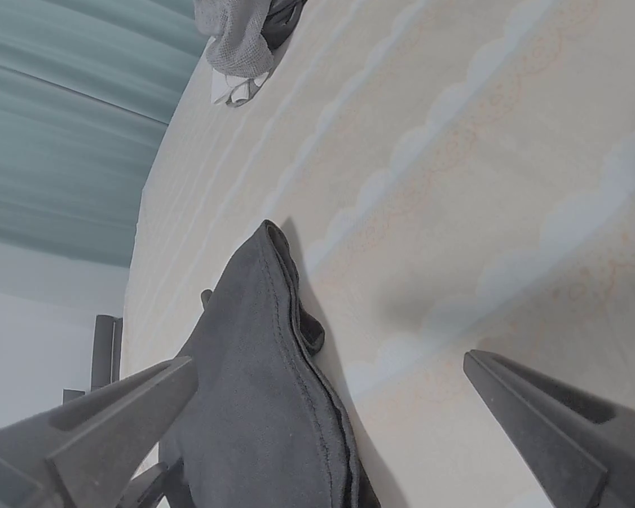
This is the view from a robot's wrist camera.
The spot at (206, 237): less than 0.2m from camera?
A: No
B: Yes
A

Which one is more in the foreground, the spot at (167, 87) or the spot at (493, 155)?
A: the spot at (493, 155)
B: the spot at (167, 87)
A

what is the distance from camera to the spot at (314, 416) minus the distance to the spot at (582, 324)
A: 0.200m
B: 0.341m
C: 0.069m
D: 0.117m
C

For the log: distance between the spot at (167, 87) and the spot at (582, 324)?
A: 1.752m
B: 1.190m
A

Taking 0.3m as the threshold, is the spot at (437, 236) beyond it from the camera?
A: Yes
B: No
B

